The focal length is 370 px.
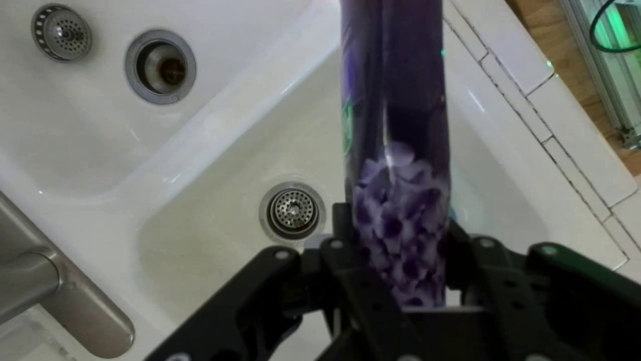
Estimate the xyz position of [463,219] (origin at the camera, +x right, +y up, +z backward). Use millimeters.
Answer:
(224, -58, -584)

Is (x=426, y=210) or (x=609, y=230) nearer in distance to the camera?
(x=426, y=210)

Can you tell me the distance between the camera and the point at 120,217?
0.44 meters

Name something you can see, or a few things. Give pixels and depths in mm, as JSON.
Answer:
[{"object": "loose strainer", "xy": [62, 32], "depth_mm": 557}, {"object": "soap", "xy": [396, 120], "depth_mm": 124}]

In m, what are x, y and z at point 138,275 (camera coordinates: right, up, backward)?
(-0.226, -0.113, -0.449)

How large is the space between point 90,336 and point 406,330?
18.88 inches

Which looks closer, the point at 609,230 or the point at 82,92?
the point at 609,230

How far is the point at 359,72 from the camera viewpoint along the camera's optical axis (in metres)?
0.13

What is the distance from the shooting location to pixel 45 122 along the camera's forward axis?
555 mm

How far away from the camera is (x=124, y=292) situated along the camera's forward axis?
435mm

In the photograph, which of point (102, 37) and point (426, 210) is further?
point (102, 37)

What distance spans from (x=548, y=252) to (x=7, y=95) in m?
0.69

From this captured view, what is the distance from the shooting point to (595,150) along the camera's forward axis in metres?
0.39

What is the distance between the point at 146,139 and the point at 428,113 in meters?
0.58

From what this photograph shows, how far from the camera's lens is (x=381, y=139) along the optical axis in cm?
12.6

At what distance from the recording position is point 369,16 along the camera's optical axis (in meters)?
0.13

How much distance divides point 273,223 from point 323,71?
0.28m

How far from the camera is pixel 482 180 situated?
1.638 ft
